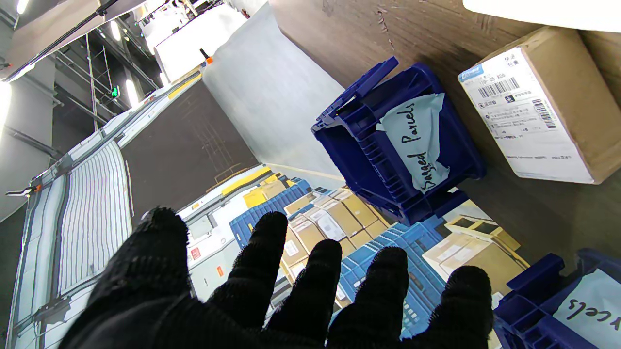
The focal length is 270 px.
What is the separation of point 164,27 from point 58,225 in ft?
16.582

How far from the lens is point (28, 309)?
66.4 centimetres

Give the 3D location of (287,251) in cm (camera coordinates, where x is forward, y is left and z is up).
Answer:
(58.0, 2.3, -15.9)

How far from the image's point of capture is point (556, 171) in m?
0.232

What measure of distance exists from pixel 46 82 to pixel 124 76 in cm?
165.1

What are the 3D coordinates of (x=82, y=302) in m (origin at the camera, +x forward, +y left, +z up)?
(0.634, 0.521, -0.300)

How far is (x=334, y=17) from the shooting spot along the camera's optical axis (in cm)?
52.6

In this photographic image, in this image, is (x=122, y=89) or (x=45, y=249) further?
(x=122, y=89)

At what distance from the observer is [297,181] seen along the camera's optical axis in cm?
68.5

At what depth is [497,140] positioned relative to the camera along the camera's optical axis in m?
0.273

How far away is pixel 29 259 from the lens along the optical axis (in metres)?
0.765

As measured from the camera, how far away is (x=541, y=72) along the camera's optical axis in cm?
19.8

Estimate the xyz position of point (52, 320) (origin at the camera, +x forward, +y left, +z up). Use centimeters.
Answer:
(62.7, 59.2, -34.2)

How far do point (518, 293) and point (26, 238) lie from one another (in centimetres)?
122.1

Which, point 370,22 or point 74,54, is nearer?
point 370,22

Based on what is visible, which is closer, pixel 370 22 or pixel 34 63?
pixel 370 22

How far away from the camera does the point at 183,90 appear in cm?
99.4

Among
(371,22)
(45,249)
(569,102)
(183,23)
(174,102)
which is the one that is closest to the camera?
(569,102)

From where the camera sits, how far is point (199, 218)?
0.690 m

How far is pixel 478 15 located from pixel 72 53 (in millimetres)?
5242

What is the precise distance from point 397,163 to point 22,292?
39.42 inches

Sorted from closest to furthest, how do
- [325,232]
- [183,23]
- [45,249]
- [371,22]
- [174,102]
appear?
1. [371,22]
2. [325,232]
3. [45,249]
4. [174,102]
5. [183,23]

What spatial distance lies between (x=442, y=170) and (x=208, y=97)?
32.30 inches
